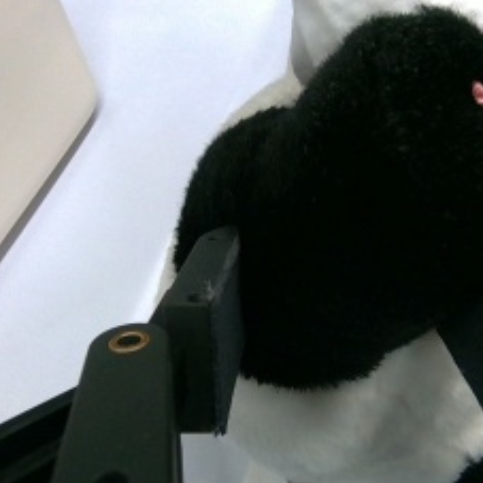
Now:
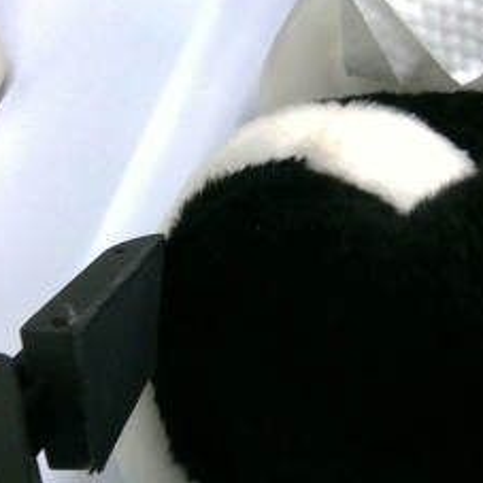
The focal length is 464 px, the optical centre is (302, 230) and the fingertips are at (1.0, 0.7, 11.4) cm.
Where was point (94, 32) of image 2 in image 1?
[167, 66]
